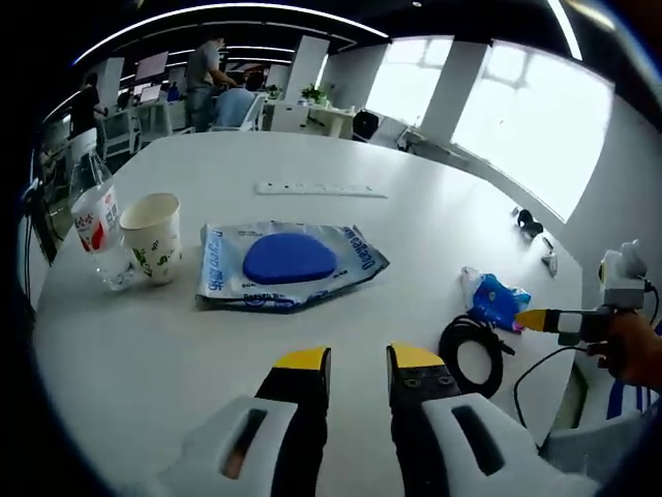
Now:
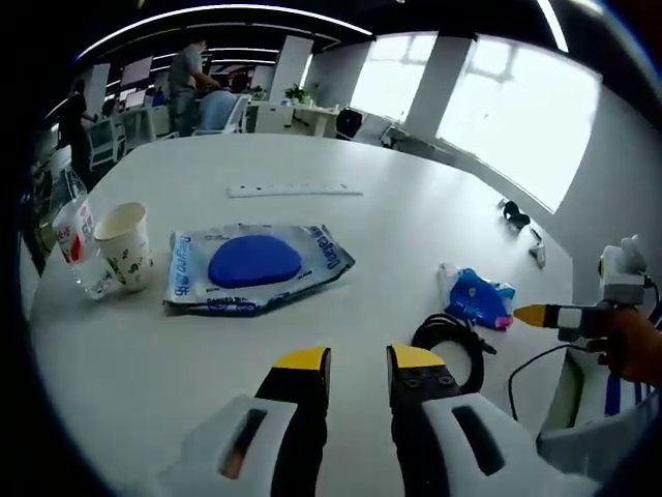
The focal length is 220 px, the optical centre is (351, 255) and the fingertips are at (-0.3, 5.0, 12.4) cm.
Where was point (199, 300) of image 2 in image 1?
[234, 296]
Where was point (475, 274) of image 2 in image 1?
[496, 280]
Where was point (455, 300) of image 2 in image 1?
[477, 303]
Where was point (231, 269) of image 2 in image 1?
[266, 266]
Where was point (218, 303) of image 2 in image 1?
[256, 299]
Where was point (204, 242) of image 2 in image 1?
[237, 238]
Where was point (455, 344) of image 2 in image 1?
[478, 344]
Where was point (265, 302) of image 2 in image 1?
[304, 300]
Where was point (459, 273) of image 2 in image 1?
[482, 277]
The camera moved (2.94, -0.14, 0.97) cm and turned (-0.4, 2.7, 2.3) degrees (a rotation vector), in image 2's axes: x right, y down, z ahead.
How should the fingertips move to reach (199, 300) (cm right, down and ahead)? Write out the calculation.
In image 1: (234, 296)
Lens distortion: too large to triangulate
Depth ≈ 17.2 cm
Right of the camera ≈ -14.8 cm
Down from the camera ≈ 4.4 cm
Offset = (right, down, depth) - fingertips = (-14.8, 4.4, 17.2) - (-0.3, 5.0, 12.4) = (-14.5, -0.6, 4.8) cm
Between the fingers? no
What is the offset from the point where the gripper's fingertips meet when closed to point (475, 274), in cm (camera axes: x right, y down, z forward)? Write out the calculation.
In image 1: (496, 280)
Lens distortion: too large to triangulate
Depth ≈ 29.1 cm
Right of the camera ≈ 18.5 cm
Down from the camera ≈ 3.0 cm
Offset = (right, down, depth) - fingertips = (18.5, 3.0, 29.1) - (-0.3, 5.0, 12.4) = (18.8, -2.0, 16.7) cm
Between the fingers? no
